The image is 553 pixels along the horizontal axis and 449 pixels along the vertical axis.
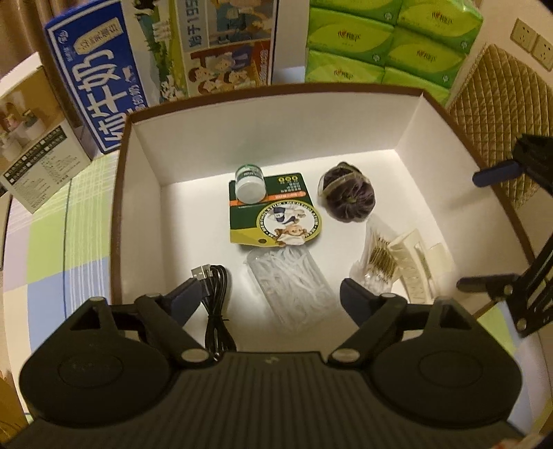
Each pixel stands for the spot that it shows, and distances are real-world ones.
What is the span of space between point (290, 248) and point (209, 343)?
0.115 metres

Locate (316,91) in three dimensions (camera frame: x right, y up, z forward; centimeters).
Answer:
(4.6, 13.0, 23.4)

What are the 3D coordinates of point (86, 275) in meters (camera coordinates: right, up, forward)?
(-0.212, -0.064, 0.236)

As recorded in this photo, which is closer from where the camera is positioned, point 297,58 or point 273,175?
point 273,175

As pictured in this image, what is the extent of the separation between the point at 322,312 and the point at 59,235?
13.21 inches

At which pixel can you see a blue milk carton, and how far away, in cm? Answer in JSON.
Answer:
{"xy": [93, 83], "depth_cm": 22.3}

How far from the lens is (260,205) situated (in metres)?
0.275

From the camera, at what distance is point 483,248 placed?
8.42 inches

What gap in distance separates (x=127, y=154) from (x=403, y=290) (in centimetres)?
30.0

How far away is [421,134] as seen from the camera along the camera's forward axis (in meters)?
0.285

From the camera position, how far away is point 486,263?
0.687ft

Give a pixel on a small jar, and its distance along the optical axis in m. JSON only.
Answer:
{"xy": [250, 183], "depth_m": 0.261}

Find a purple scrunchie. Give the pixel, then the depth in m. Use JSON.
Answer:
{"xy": [349, 197], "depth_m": 0.258}

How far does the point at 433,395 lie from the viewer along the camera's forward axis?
39 mm

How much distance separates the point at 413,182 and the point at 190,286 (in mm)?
325

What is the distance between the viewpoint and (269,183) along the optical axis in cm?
29.9

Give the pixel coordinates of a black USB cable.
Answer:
(216, 304)

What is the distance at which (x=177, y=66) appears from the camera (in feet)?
0.875

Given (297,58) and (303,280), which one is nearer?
(303,280)

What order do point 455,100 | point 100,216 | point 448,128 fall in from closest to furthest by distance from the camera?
point 448,128 → point 100,216 → point 455,100

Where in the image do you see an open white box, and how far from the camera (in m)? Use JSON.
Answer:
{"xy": [145, 180], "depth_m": 0.234}

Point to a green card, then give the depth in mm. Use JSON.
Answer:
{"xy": [273, 221], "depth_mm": 257}

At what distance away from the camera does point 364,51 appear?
0.323 metres
